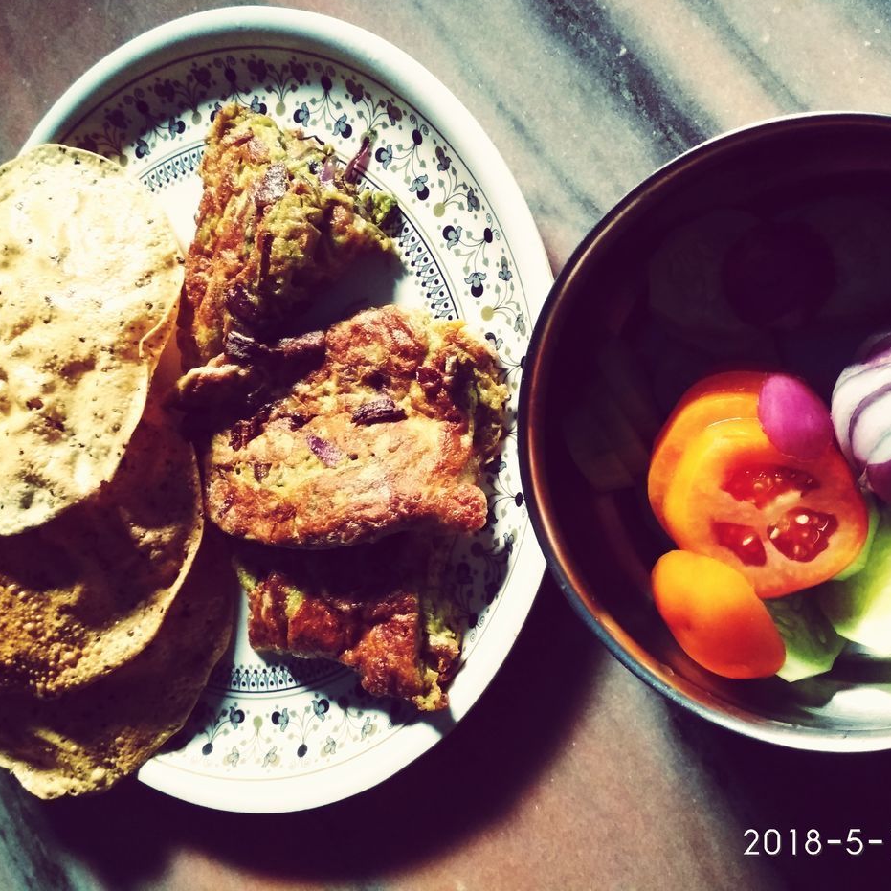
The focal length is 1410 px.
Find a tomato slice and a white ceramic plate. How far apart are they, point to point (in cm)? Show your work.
Tomato slice: pixel (766, 509), depth ≈ 42.4 cm
White ceramic plate: pixel (442, 271), depth ≈ 48.5 cm
Gap across the image ≈ 12.5 cm
Depth gap = 48.5 − 42.4 = 6.1 cm
Distance = √(gap across the image² + depth gap²) = √(12.5² + 6.1²) = 13.9 cm
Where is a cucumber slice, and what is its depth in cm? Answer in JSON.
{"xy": [888, 590], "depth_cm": 42.5}
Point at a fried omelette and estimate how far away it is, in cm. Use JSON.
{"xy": [362, 435], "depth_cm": 47.5}
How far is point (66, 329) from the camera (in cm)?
48.9
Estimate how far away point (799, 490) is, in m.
0.423
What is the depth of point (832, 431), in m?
0.423
